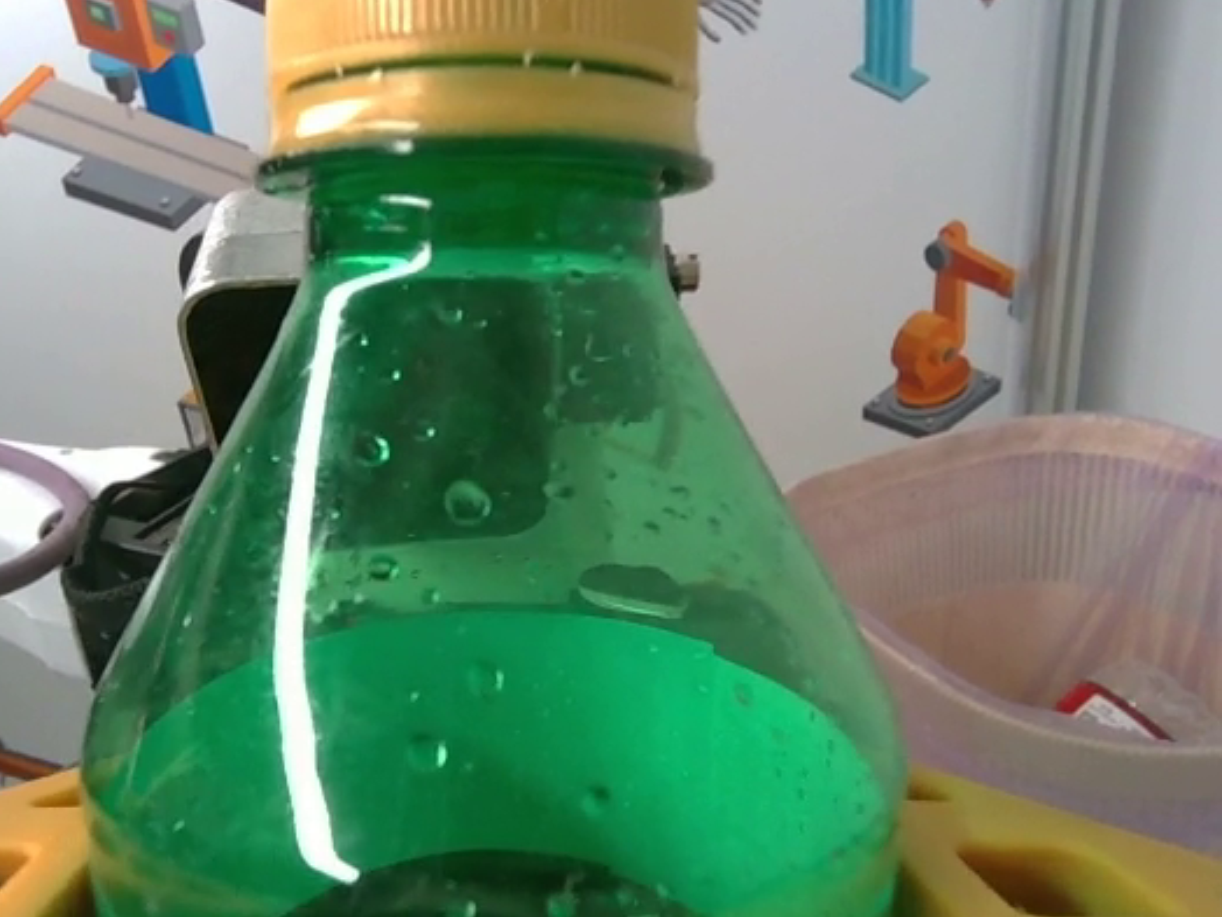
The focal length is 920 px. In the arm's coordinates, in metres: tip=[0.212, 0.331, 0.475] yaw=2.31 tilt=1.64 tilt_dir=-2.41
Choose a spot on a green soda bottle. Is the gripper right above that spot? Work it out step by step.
Green soda bottle: pixel (495, 710)
Where the gripper would land: (490, 792)
Gap right in the image: about 0.003 m
Gap up in the image: about -0.025 m (measured in the arm's xy plane; from this camera angle, the point appears above the landing spot)
Image right, in the arm's axes = (cos(yaw), sin(yaw)) = (cos(2.31), sin(2.31)) = (-0.674, 0.739)
Image up, in the arm's axes = (-sin(yaw), cos(yaw)) = (-0.739, -0.674)
Move = gap right * image right + gap up * image up = 0.003 * (-0.674, 0.739) + (-0.025) * (-0.739, -0.674) = (0.016, 0.019) m
New position = tip + move = (0.212, 0.331) + (0.016, 0.019) = (0.228, 0.350) m
Distance to move = sqrt(0.016^2 + 0.019^2) = 0.025 m
Lined up (within 0.02 m)? 0.025 >= 0.02, so no
